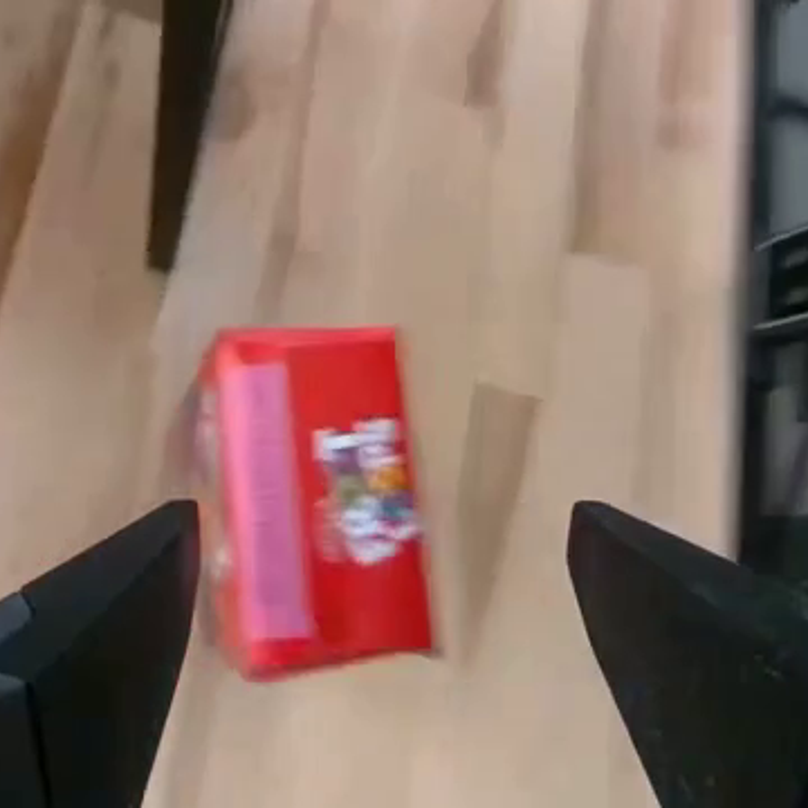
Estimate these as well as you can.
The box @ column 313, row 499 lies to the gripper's left.
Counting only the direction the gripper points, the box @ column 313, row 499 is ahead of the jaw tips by 1.6 inches.
